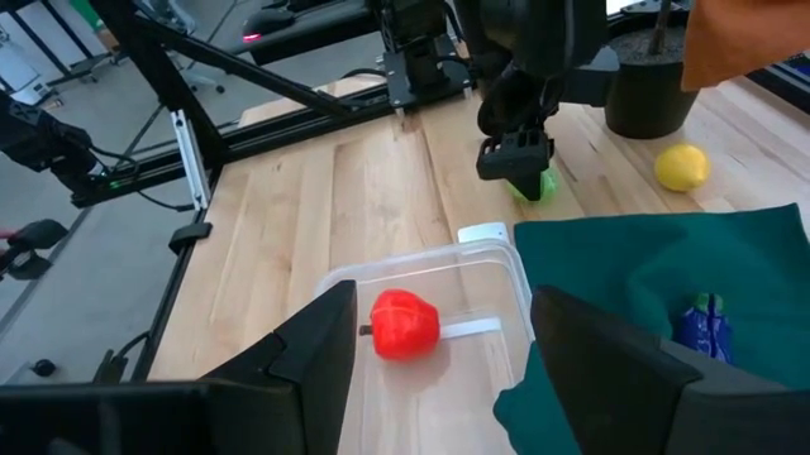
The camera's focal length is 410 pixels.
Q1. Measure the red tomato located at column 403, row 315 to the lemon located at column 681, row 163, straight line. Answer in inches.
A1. Around 11.6 in.

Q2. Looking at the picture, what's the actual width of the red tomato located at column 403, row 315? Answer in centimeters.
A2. Around 5.5 cm.

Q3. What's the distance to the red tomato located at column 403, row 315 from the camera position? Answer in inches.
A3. Around 12.8 in.

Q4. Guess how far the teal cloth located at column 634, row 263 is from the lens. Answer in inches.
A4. Around 13.9 in.

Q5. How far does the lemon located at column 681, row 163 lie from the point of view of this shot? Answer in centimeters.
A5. Around 38.0 cm.

